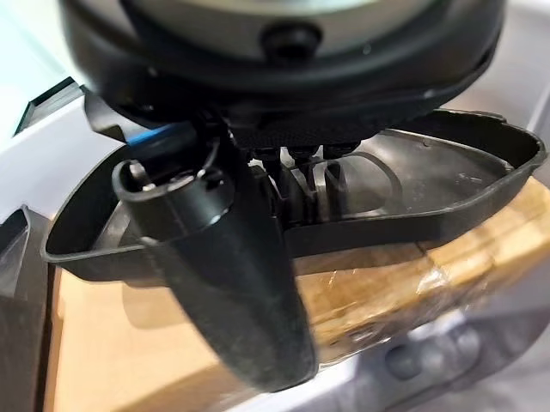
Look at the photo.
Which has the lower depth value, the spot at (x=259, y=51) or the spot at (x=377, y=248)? spot at (x=259, y=51)
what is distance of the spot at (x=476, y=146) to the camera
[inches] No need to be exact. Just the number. 6
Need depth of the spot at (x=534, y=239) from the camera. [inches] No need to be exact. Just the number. 5
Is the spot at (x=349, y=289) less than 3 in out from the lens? No
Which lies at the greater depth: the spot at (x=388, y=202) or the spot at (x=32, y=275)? spot at (x=32, y=275)
